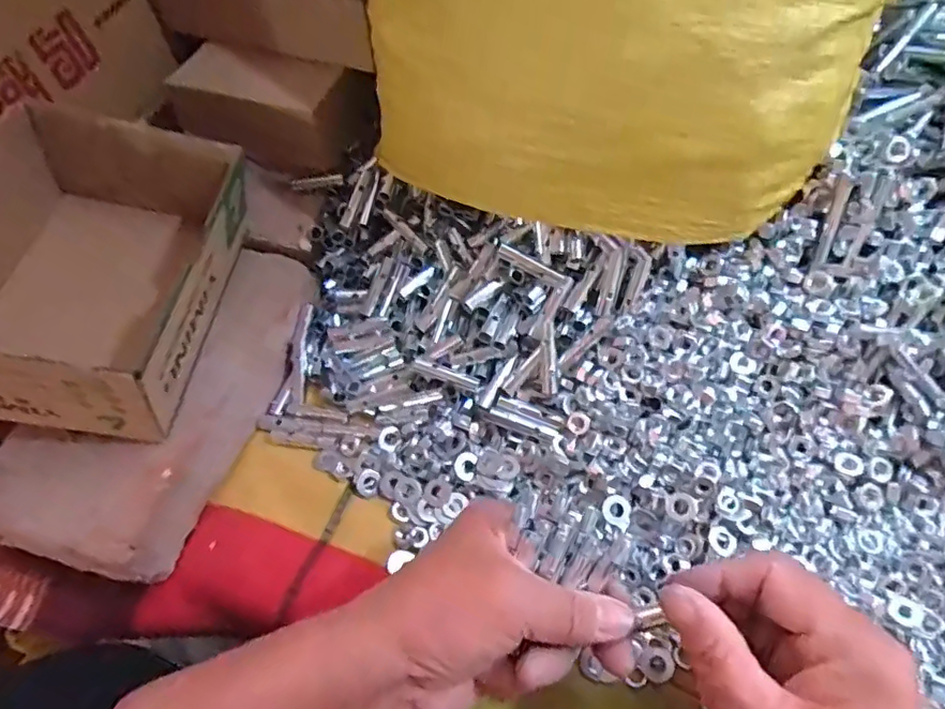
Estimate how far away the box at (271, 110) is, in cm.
44.8
